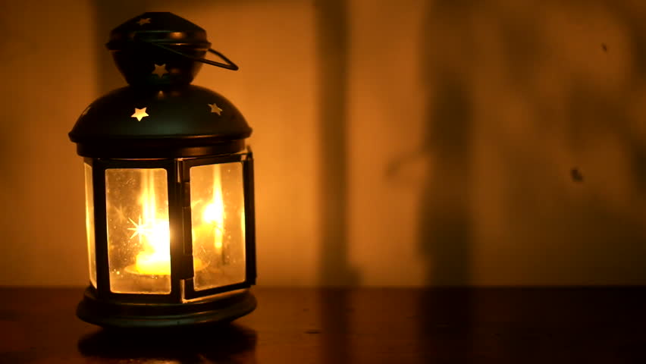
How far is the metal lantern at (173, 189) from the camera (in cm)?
104.3
